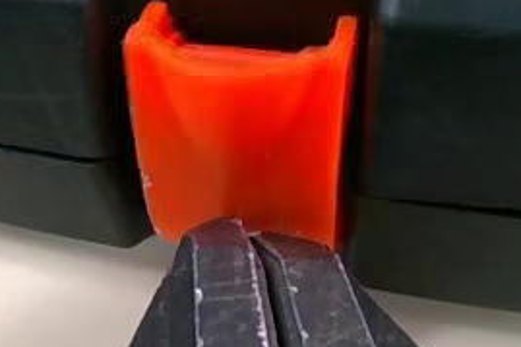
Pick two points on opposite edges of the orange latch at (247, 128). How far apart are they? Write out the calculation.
Real size ~ 2.7 cm
Opposite edges: (132, 119), (344, 136)
Size in pixels = sqrt((344 - 132)**2 + (136 - 119)**2) = 213 px
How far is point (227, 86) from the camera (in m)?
0.085
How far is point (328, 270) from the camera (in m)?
0.083
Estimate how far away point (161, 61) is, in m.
0.087
